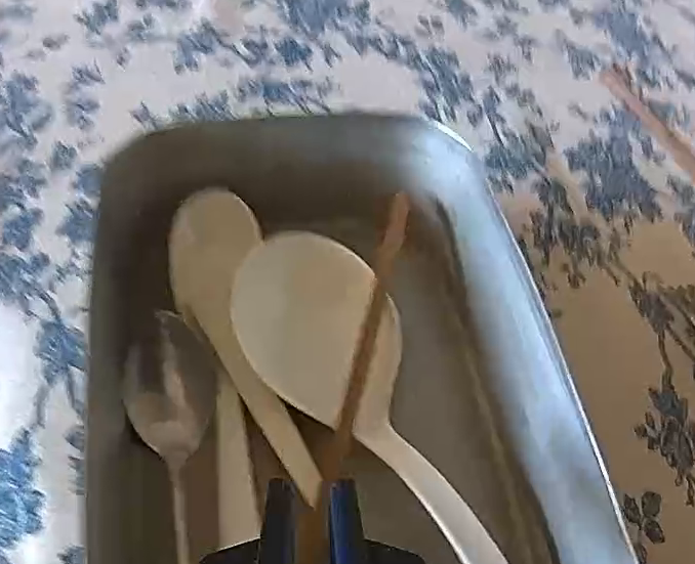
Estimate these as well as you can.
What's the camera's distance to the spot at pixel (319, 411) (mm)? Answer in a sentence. Measured from the camera, the spot at pixel (319, 411) is 180 mm away.
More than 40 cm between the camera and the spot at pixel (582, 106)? no
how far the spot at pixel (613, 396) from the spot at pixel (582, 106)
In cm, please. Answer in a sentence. The vector from the spot at pixel (613, 396) to the spot at pixel (582, 106) has a length of 19.0 cm.
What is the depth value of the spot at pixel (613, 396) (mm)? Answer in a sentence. Relative to the camera, the spot at pixel (613, 396) sits at a depth of 215 mm.
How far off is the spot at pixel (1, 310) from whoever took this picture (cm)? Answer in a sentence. The spot at pixel (1, 310) has a depth from the camera of 21.0 cm.
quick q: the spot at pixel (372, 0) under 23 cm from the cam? no
